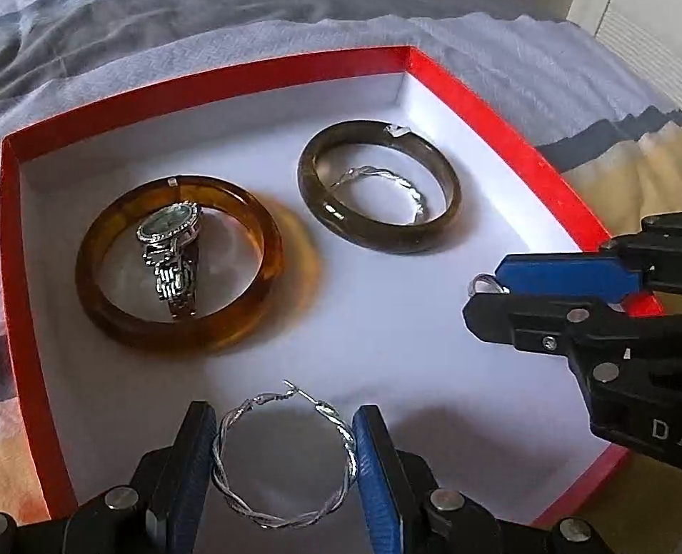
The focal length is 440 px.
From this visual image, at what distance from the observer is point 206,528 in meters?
0.103

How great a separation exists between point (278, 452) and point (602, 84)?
1.420ft

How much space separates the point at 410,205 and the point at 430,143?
53 millimetres

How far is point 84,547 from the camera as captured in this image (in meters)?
0.053

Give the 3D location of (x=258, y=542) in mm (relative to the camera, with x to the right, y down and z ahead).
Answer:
(-21, 74, 104)

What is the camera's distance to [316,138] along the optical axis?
0.193 metres

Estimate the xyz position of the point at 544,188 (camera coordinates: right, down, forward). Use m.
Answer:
(0.091, -0.040, 0.179)

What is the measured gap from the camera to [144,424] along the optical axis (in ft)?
0.378

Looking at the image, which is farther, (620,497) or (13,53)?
(13,53)

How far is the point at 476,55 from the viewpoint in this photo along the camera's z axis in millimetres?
317

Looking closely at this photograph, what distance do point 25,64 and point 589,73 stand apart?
49.2cm

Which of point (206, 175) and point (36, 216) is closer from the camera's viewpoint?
point (36, 216)

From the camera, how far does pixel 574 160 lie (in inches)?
9.83

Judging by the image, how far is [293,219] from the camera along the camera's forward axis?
0.176m

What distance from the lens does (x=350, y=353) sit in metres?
0.146

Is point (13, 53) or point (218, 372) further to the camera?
point (13, 53)

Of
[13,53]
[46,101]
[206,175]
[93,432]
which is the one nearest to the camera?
[93,432]

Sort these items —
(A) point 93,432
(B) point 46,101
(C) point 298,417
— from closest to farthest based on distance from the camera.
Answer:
(A) point 93,432
(C) point 298,417
(B) point 46,101

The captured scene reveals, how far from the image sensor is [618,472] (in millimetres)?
127

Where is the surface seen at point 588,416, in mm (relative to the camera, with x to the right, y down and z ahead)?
(100, 53, 149)

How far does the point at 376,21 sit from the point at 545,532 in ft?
1.187

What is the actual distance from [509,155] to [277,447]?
0.523 ft

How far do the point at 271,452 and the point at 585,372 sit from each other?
9.1 cm
